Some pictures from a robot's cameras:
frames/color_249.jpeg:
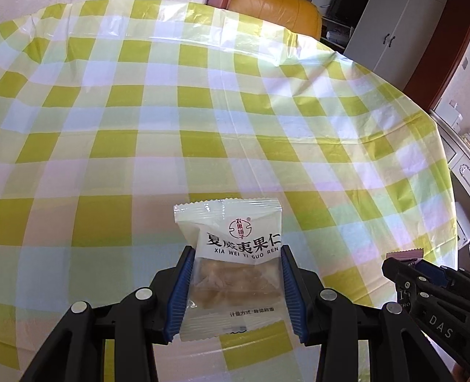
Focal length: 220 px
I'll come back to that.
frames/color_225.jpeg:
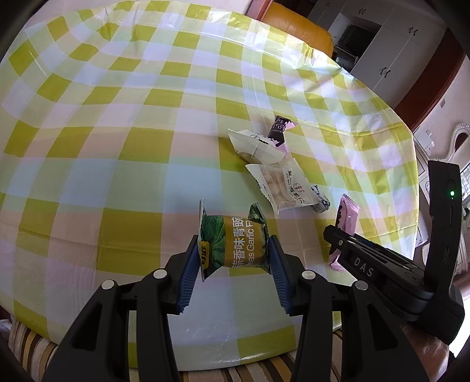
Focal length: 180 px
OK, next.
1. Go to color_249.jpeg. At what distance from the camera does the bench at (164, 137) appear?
~0.275m
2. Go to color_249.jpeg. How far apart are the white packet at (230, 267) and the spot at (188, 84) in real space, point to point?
~0.339m
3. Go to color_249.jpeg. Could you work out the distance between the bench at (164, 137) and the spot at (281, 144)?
~0.172m
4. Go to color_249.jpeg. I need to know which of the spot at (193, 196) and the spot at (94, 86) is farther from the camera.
the spot at (94, 86)
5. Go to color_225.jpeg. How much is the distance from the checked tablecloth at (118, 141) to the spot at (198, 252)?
~0.163m
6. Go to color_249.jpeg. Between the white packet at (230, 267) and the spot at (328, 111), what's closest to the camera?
the white packet at (230, 267)
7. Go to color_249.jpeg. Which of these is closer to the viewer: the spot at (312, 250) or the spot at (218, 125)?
the spot at (312, 250)
